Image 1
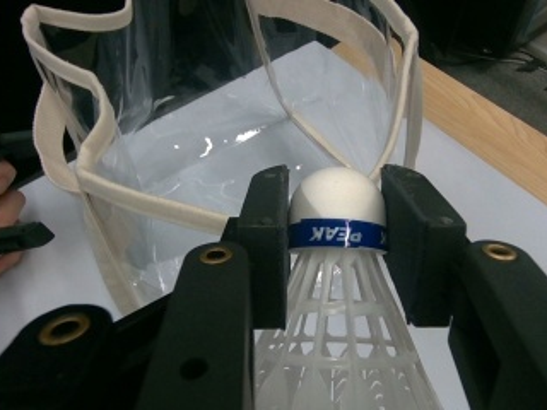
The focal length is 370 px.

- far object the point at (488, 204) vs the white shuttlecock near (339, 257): The point at (488, 204)
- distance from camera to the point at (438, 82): 475 millimeters
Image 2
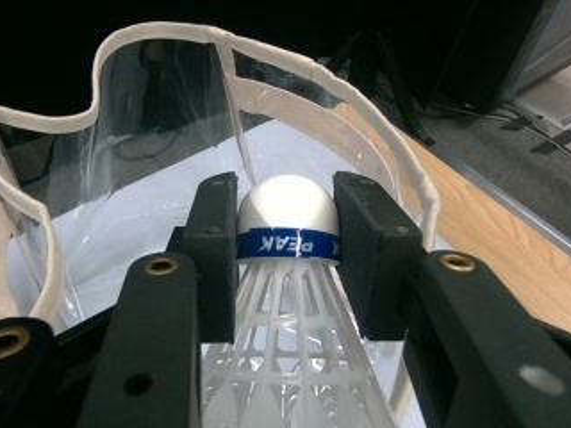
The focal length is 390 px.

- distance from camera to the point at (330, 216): 105 millimeters
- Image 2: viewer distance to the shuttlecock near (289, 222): 98 millimeters
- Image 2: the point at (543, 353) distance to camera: 57 millimeters
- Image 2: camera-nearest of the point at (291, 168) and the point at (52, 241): The point at (52, 241)
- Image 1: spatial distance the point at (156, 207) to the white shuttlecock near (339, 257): 79 millimeters
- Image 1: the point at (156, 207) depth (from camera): 144 millimeters
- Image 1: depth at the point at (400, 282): 89 millimeters
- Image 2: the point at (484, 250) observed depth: 407 millimeters
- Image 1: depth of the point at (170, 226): 393 millimeters
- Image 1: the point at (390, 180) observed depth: 101 millimeters
